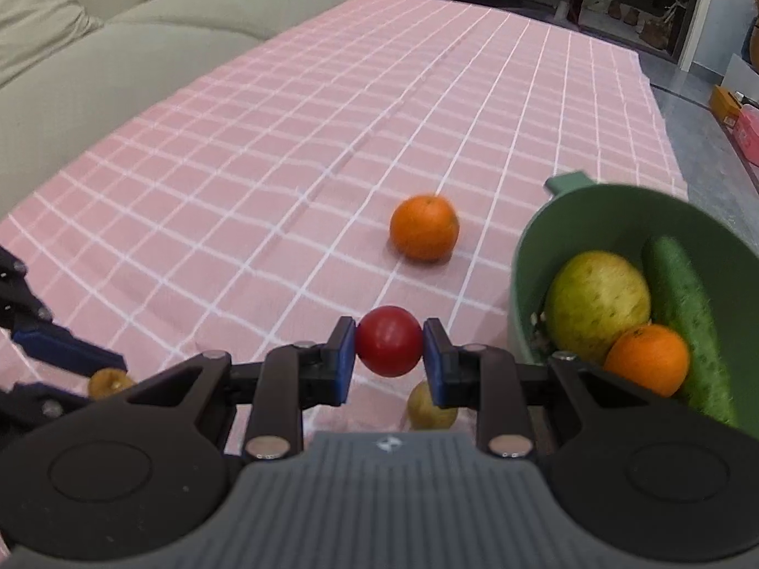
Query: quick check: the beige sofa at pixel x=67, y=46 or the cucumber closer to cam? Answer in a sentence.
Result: The cucumber is closer to the camera.
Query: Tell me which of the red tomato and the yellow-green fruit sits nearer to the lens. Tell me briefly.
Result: Looks like the red tomato.
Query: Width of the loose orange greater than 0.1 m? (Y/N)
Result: N
